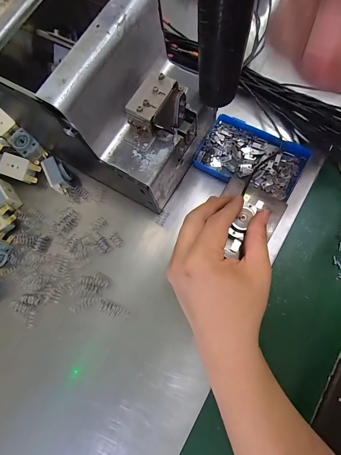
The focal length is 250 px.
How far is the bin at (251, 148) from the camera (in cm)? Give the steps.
Edge pixels: (203, 140), (298, 179)
Physical span ≈ 12.0 cm
Span in the image = √((298 − 203)² + (179 − 140)²) = 103 px
Distance = focal length × physical span / span in the image = 250 × 12.0 / 103 = 29.1 cm
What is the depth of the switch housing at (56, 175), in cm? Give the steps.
Edge pixels: (43, 159), (66, 193)
Physical span ≈ 4.9 cm
Span in the image = √((66 − 43)² + (193 − 159)²) = 41 px
Distance = focal length × physical span / span in the image = 250 × 4.9 / 41 = 29.9 cm
